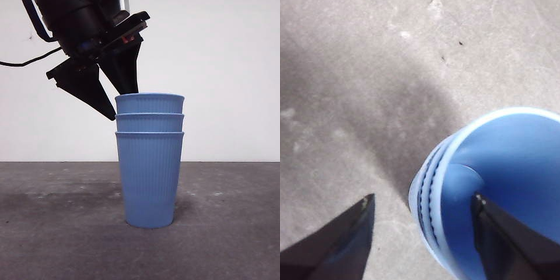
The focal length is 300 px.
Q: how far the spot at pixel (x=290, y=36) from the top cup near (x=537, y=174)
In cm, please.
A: About 23.5 centimeters
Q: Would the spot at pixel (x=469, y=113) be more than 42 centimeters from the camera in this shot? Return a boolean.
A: False
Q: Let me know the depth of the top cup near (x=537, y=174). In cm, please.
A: About 16.8 centimeters
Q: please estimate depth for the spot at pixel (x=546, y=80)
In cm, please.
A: About 30.9 centimeters
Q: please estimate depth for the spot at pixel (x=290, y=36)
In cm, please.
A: About 26.8 centimeters
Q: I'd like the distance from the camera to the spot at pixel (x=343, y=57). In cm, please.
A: About 27.4 centimeters
